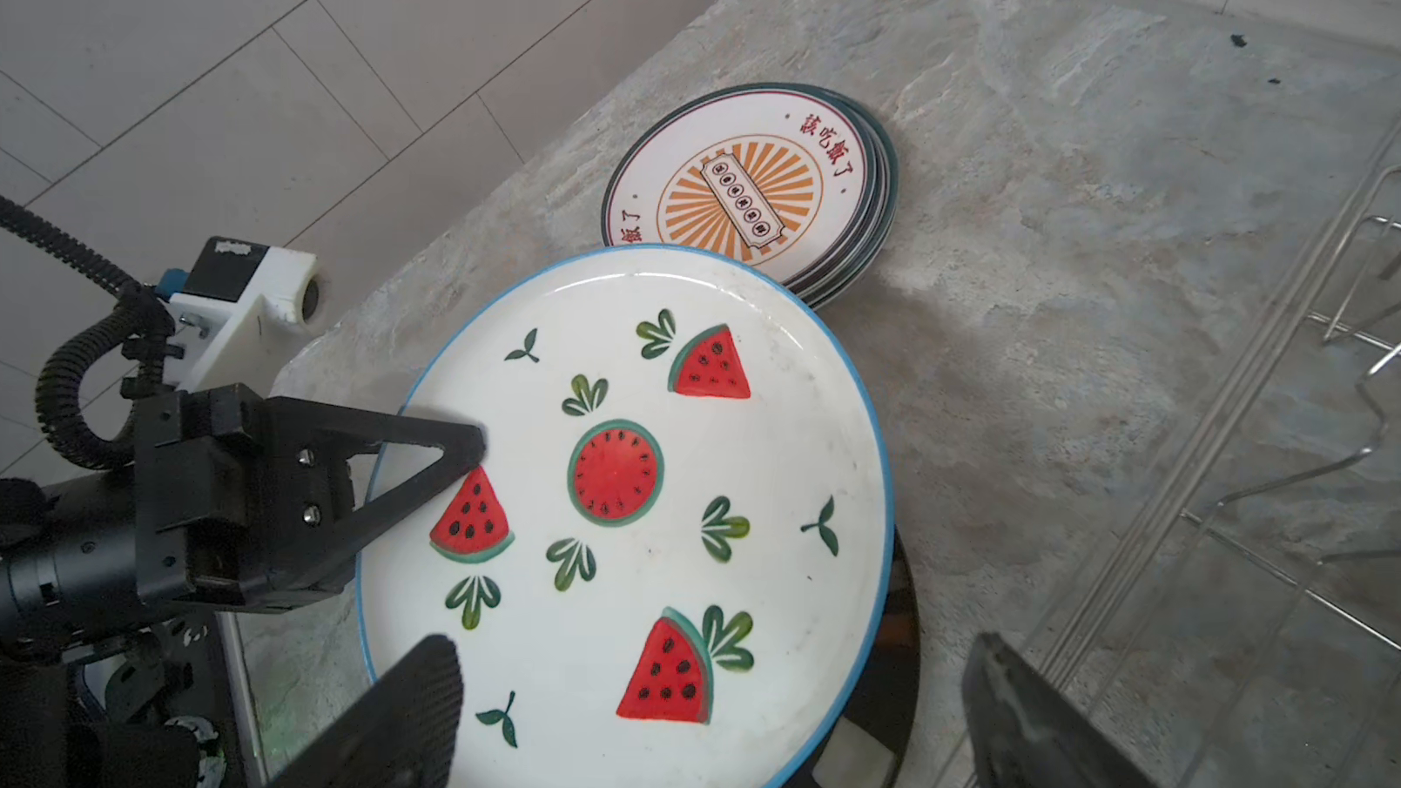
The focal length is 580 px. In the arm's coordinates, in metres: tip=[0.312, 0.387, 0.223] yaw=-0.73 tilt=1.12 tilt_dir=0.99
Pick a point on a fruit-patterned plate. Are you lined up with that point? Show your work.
Fruit-patterned plate: pixel (648, 575)
Going straight down, the gripper lands at: (794, 728)
Offset right in the picture: about -0.050 m
Offset up in the picture: about 0.047 m
Picture right, in the arm's axes = (cos(yaw), sin(yaw)) = (cos(-0.73), sin(-0.73)) = (0.745, -0.667)
Picture up, in the arm's axes = (-sin(yaw), cos(yaw)) = (0.667, 0.745)
Move = offset right * picture right + offset up * picture up = -0.050 * (0.745, -0.667) + 0.047 * (0.667, 0.745) = (-0.006, 0.068) m
New position = tip + move = (0.312, 0.387) + (-0.006, 0.068) = (0.306, 0.455) m
Distance to move = sqrt((-0.006)^2 + 0.068^2) = 0.068 m
Lined up (within 0.02 m)? 0.068 >= 0.02, so no
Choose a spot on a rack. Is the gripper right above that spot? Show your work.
Rack: pixel (1228, 636)
Going straight down, the gripper lands at: (794, 728)
Offset right in the picture: about 0.164 m
Offset up in the picture: about 0.030 m
Picture right, in the arm's axes = (cos(yaw), sin(yaw)) = (cos(-0.73), sin(-0.73)) = (0.745, -0.667)
Picture up, in the arm's axes = (-sin(yaw), cos(yaw)) = (0.667, 0.745)
Move = offset right * picture right + offset up * picture up = 0.164 * (0.745, -0.667) + 0.030 * (0.667, 0.745) = (0.142, -0.087) m
New position = tip + move = (0.312, 0.387) + (0.142, -0.087) = (0.454, 0.300) m
Distance to move = sqrt(0.142^2 + (-0.087)^2) = 0.167 m
Lined up (within 0.02 m)? 0.167 >= 0.02, so no
